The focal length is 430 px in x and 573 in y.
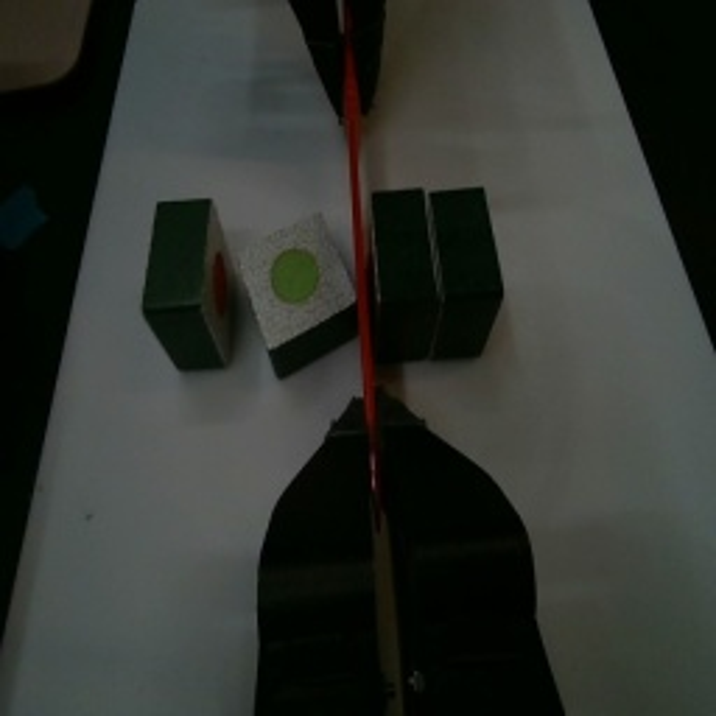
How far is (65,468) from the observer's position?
0.456ft

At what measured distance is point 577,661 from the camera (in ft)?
0.394

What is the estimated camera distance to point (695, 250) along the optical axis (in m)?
0.162

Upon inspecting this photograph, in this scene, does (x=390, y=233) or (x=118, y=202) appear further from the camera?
(x=118, y=202)

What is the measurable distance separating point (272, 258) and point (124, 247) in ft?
0.227

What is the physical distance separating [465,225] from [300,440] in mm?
72

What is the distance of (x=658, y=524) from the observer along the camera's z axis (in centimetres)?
13.1

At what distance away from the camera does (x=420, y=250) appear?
0.414 ft

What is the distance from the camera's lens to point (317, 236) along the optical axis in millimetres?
140

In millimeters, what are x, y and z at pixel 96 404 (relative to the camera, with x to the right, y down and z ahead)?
(-90, 11, 145)

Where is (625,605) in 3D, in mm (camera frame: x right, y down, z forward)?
(77, 54, 124)

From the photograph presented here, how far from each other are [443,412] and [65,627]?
4.87 inches

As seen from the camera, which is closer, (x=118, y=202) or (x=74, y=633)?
(x=74, y=633)

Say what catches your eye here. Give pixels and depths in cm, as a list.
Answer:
- white cutting board (532,169): 17.6 cm

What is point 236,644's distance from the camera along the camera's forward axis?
122 millimetres

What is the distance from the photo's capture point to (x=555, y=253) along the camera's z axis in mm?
164

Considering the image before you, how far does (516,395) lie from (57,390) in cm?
15.8
